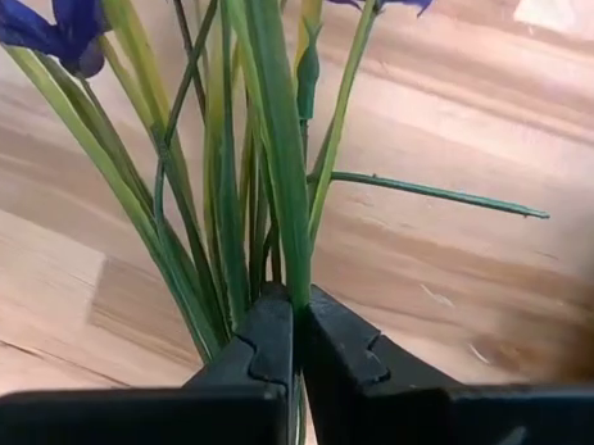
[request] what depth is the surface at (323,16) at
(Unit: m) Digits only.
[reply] 0.157
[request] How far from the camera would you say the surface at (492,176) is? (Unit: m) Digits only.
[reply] 0.157
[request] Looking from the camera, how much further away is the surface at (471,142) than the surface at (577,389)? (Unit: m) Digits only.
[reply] 0.119
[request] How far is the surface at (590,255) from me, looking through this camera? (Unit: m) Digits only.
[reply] 0.156
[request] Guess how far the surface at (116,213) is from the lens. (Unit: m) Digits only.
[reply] 0.168
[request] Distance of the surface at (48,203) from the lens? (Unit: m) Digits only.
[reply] 0.171
